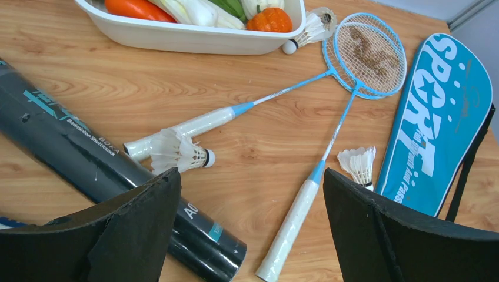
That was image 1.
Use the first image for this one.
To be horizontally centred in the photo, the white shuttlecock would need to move left.
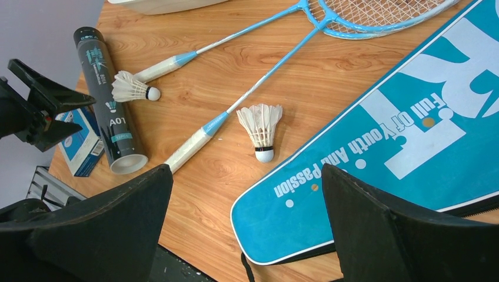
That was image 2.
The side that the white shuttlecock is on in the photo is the left.
